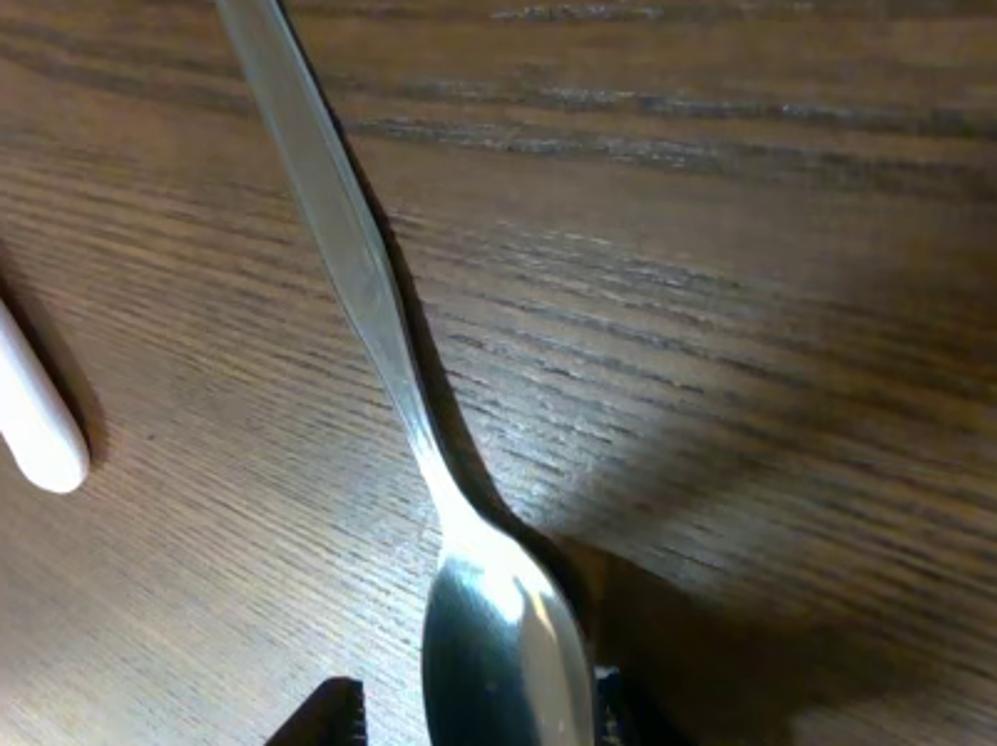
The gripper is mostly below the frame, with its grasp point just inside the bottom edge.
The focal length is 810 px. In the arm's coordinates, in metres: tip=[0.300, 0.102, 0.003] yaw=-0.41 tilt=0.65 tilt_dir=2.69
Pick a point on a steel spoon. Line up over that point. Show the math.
Steel spoon: at (510, 677)
Where the gripper would land: (502, 695)
Error right in the image ≈ 0.001 m
Error up in the image ≈ 0.003 m
Image right, in the arm's axes = (cos(yaw), sin(yaw)) = (cos(-0.41), sin(-0.41)) = (0.917, -0.399)
Image up, in the arm's axes = (-sin(yaw), cos(yaw)) = (0.399, 0.917)
Move = error right × image right + error up × image up = 0.001 × (0.917, -0.399) + 0.003 × (0.399, 0.917) = (0.002, 0.002) m
New position = tip + move = (0.300, 0.102) + (0.002, 0.002) = (0.302, 0.104) m
Distance to move = √(0.002² + 0.002²) = 0.003 m
Already lined up (within 0.02 m)? 0.003 < 0.02, so yes
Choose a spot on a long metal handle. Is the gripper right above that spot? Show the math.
Long metal handle: at (326, 190)
Where the gripper would land: (502, 695)
Error right in the image ≈ -0.029 m
Error up in the image ≈ 0.056 m
Image right, in the arm's axes = (cos(yaw), sin(yaw)) = (cos(-0.41), sin(-0.41)) = (0.917, -0.399)
Image up, in the arm's axes = (-sin(yaw), cos(yaw)) = (0.399, 0.917)
Move = error right × image right + error up × image up = -0.029 × (0.917, -0.399) + 0.056 × (0.399, 0.917) = (-0.004, 0.063) m
New position = tip + move = (0.300, 0.102) + (-0.004, 0.063) = (0.296, 0.165) m
Distance to move = √((-0.004)² + 0.063²) = 0.063 m
Lined up (within 0.02 m)? 0.063 ≥ 0.02, so no
